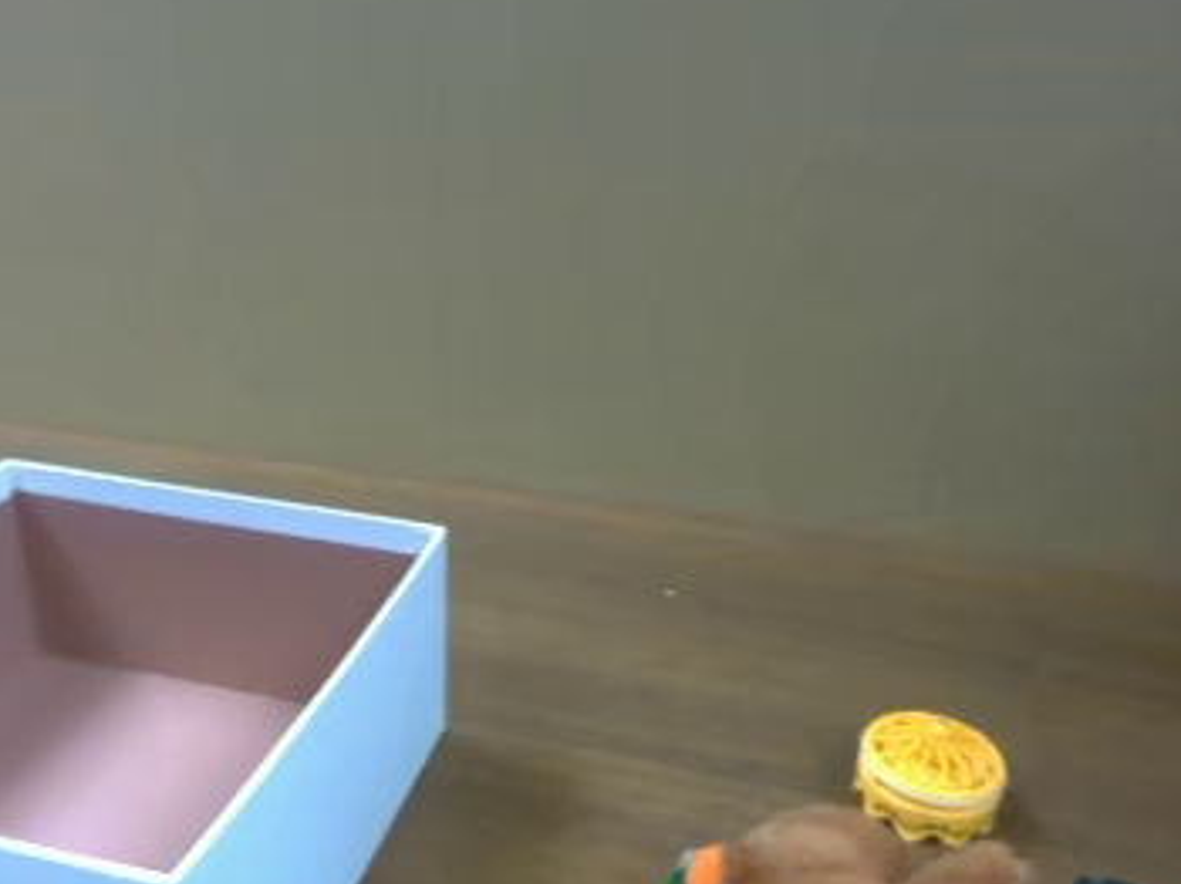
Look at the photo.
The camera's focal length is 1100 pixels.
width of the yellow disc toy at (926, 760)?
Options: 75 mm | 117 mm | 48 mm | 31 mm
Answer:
48 mm
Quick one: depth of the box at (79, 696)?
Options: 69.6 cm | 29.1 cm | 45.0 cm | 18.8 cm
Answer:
45.0 cm
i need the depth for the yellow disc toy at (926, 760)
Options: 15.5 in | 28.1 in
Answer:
15.5 in
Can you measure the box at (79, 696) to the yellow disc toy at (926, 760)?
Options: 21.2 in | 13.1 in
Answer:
13.1 in
